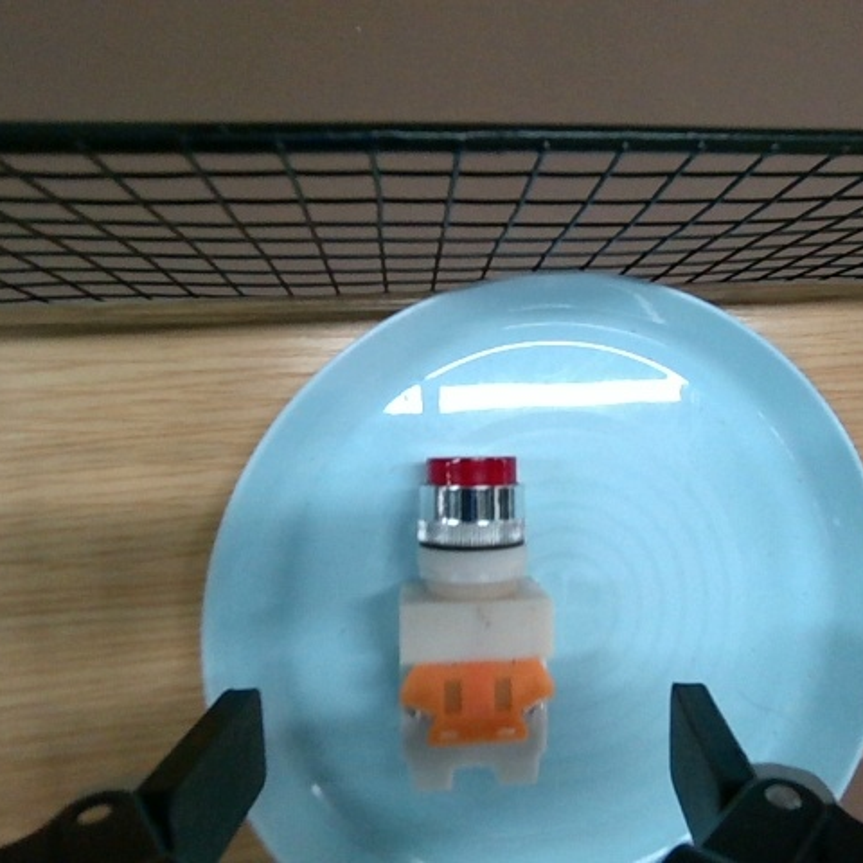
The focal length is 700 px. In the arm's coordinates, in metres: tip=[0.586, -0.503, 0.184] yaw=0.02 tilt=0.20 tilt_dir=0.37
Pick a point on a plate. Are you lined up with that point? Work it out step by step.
Plate: pixel (707, 538)
Spot straight below the gripper: (463, 680)
Offset right in the picture ≈ 0.085 m
Offset up in the picture ≈ 0.027 m
Picture right, in the arm's axes = (cos(yaw), sin(yaw)) = (cos(0.02), sin(0.02)) = (1.000, 0.020)
Picture up, in the arm's axes = (-sin(yaw), cos(yaw)) = (-0.020, 1.000)
Move = offset right × picture right + offset up × picture up = 0.085 × (1.000, 0.020) + 0.027 × (-0.020, 1.000) = (0.084, 0.029) m
New position = tip + move = (0.586, -0.503) + (0.084, 0.029) = (0.670, -0.474) m
Length of the move = √(0.084² + 0.029²) = 0.089 m
Lined up (within 0.02 m)? 0.089 ≥ 0.02, so no
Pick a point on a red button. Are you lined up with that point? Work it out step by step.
Red button: pixel (491, 468)
Spot straight below the gripper: (463, 680)
Offset right in the picture ≈ 0.010 m
Offset up in the picture ≈ 0.054 m
Picture right, in the arm's axes = (cos(yaw), sin(yaw)) = (cos(0.02), sin(0.02)) = (1.000, 0.020)
Picture up, in the arm's axes = (-sin(yaw), cos(yaw)) = (-0.020, 1.000)
Move = offset right × picture right + offset up × picture up = 0.010 × (1.000, 0.020) + 0.054 × (-0.020, 1.000) = (0.009, 0.054) m
New position = tip + move = (0.586, -0.503) + (0.009, 0.054) = (0.595, -0.449) m
Length of the move = √(0.009² + 0.054²) = 0.055 m
Lined up (within 0.02 m)? 0.055 ≥ 0.02, so no
